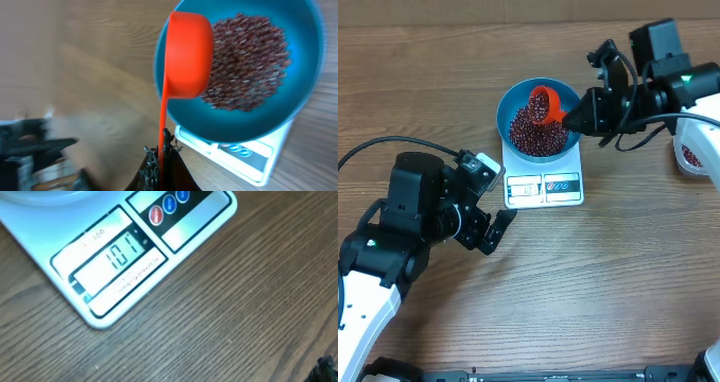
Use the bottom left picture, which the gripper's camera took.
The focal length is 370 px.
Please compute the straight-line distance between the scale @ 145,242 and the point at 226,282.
Roughly 71 millimeters in a straight line.
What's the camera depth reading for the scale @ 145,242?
Roughly 270 millimeters.
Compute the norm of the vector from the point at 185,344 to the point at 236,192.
Around 135 millimeters, point to point.
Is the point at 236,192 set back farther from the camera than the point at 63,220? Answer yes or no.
Yes
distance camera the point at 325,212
That's 321 millimeters.
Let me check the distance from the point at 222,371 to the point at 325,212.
Somewhere around 163 millimeters.
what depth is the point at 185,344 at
Roughly 274 millimeters.
